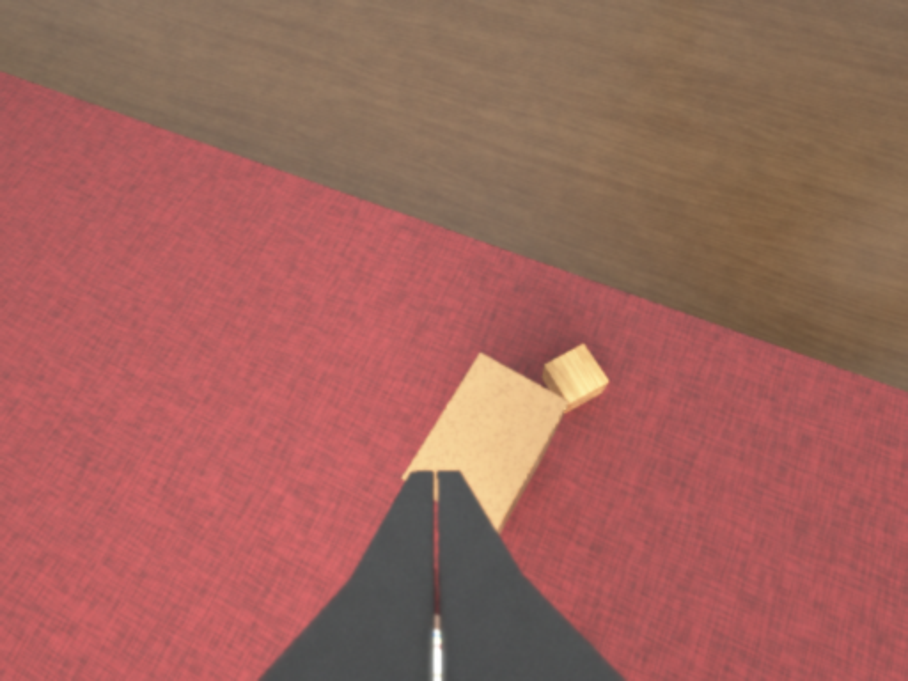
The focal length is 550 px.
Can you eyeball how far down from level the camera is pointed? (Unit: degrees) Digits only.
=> 69
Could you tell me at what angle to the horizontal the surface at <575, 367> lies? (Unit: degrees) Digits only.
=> 0
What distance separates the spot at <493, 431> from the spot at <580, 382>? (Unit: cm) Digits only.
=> 19.8
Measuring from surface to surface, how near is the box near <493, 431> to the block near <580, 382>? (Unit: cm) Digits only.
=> 4.3
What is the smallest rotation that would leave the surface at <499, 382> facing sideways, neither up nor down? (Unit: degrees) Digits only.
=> 90
